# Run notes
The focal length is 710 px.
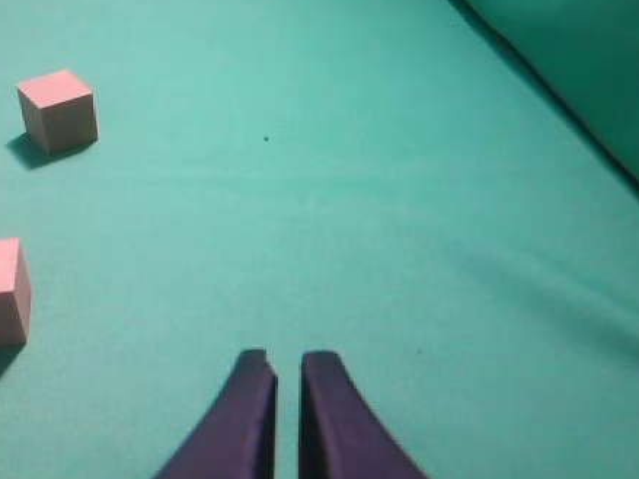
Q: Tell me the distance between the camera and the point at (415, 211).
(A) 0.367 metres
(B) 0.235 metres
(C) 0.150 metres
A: A
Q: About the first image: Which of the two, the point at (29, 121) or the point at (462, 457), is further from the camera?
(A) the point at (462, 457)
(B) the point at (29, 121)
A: B
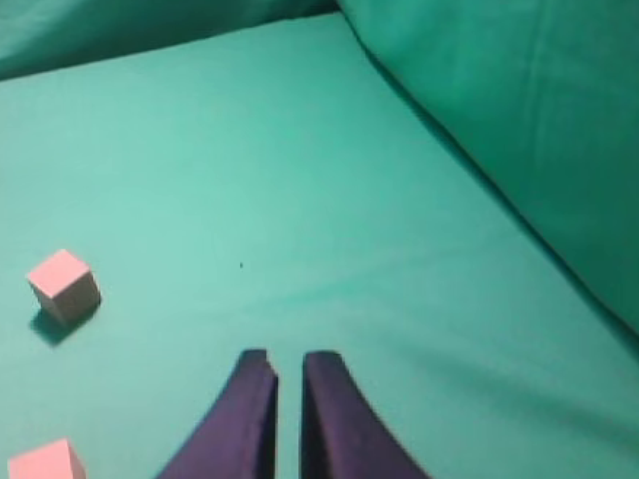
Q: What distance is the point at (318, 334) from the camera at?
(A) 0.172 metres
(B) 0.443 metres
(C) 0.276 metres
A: B
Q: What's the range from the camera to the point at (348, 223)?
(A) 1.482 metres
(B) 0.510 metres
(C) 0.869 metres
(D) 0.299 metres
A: B
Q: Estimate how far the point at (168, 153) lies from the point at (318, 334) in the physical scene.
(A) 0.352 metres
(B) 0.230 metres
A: B
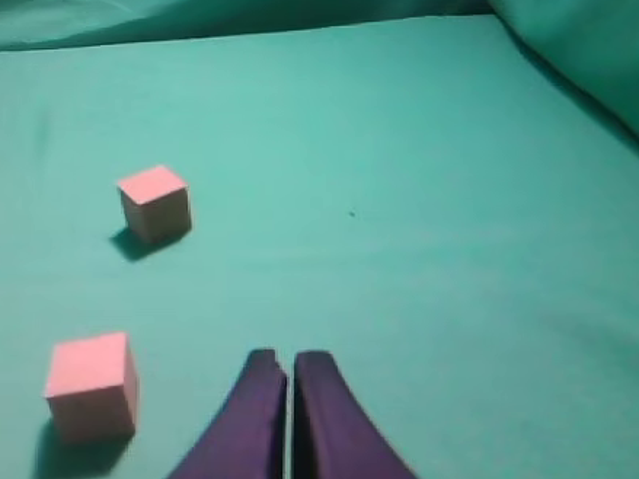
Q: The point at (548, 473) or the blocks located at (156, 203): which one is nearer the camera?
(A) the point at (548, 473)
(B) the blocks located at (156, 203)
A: A
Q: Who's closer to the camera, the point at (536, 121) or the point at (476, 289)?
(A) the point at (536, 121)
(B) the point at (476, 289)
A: B
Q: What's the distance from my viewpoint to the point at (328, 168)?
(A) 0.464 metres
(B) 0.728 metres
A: A
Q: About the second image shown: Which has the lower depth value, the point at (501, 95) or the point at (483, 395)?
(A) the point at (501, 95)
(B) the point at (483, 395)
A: B
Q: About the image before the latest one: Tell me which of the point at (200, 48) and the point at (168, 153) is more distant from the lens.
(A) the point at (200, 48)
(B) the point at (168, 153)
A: A
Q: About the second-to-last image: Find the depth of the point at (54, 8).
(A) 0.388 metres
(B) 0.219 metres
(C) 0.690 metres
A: C
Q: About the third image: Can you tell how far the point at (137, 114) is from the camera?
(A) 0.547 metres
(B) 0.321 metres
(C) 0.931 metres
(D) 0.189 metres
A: A
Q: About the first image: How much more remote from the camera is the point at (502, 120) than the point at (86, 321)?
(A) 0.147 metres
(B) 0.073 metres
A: A
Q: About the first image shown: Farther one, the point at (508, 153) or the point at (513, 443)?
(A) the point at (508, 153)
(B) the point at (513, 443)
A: A
